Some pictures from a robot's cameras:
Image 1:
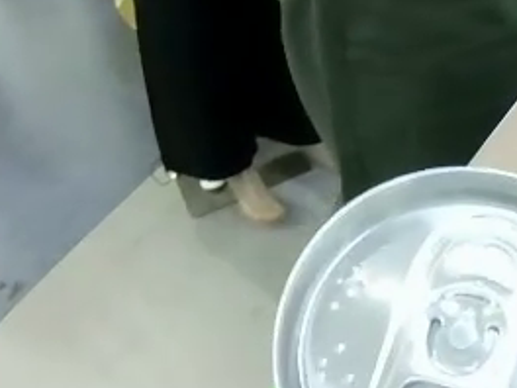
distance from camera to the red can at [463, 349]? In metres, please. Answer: 0.09
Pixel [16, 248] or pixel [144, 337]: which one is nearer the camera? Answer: pixel [144, 337]
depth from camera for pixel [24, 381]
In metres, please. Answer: 1.20
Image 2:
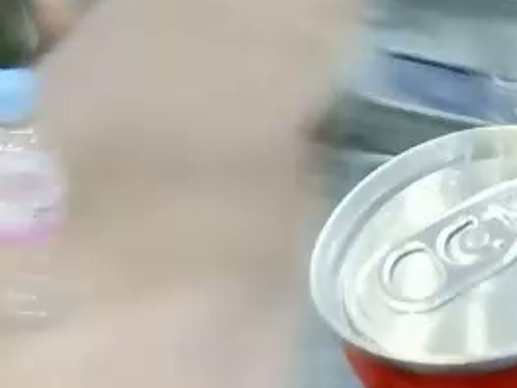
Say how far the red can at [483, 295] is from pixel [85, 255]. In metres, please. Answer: 0.44
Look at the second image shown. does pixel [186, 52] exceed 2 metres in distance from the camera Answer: nope
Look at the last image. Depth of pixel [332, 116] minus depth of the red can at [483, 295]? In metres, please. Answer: 0.44
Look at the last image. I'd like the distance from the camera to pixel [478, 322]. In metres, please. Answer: 0.09
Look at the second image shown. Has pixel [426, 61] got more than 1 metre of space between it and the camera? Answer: nope
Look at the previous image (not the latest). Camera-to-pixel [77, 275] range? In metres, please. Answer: 1.35
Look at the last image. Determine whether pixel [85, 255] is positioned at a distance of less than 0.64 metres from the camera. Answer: yep
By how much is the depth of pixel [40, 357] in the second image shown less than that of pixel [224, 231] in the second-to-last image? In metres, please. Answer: 0.92
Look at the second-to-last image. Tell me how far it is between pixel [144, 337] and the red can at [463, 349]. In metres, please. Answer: 1.17
